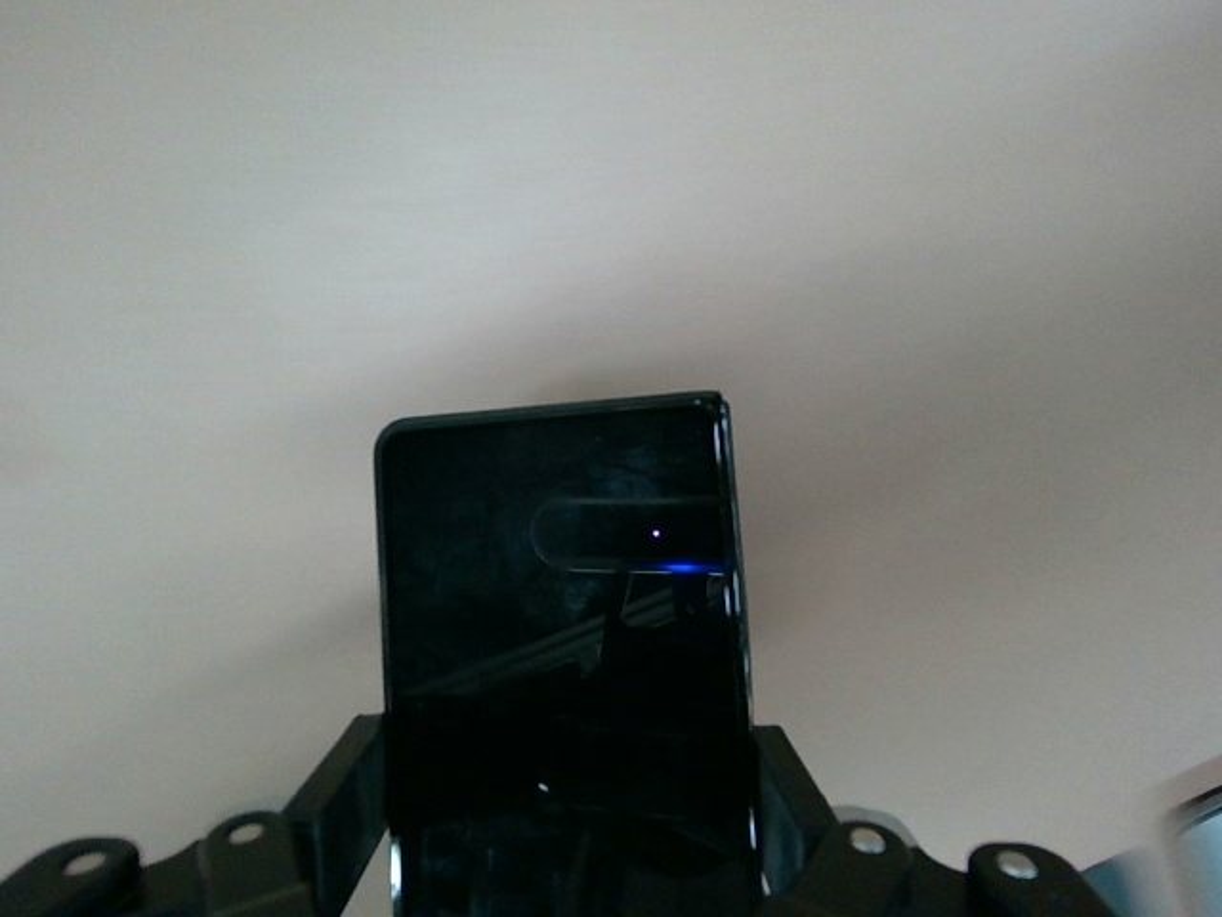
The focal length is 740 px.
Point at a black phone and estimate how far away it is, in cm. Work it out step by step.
Pixel: (569, 755)
Edges: (385, 671), (747, 652)
Span in the image = √((747 − 385)² + (671 − 652)²) = 362 px
Physical span ≈ 7.0 cm
Distance = focal length × physical span / span in the image = 740 × 7.0 / 362 = 14.3 cm
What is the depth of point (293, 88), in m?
0.239
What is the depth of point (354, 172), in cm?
24.6
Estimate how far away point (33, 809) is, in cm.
28.6
